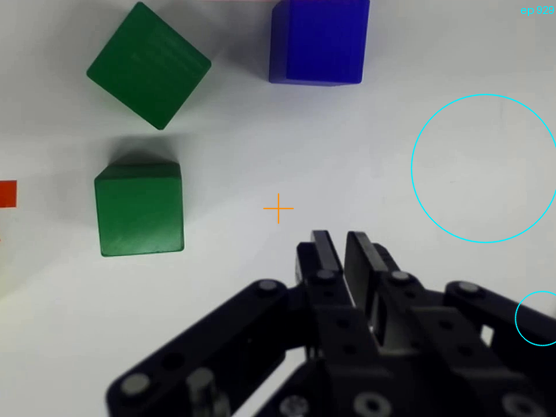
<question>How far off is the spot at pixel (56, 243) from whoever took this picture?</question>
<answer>About 0.274 m</answer>
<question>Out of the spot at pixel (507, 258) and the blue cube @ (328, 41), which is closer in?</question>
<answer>The blue cube @ (328, 41)</answer>
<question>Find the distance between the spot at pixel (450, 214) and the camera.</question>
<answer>About 0.354 m</answer>
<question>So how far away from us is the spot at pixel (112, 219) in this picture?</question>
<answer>About 0.228 m</answer>
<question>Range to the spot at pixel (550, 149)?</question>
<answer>About 0.363 m</answer>
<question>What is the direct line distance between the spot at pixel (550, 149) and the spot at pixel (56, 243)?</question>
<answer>About 0.415 m</answer>
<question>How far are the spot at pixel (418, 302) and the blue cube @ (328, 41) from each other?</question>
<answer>About 0.178 m</answer>
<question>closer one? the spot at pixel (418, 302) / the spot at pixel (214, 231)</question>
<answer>The spot at pixel (418, 302)</answer>
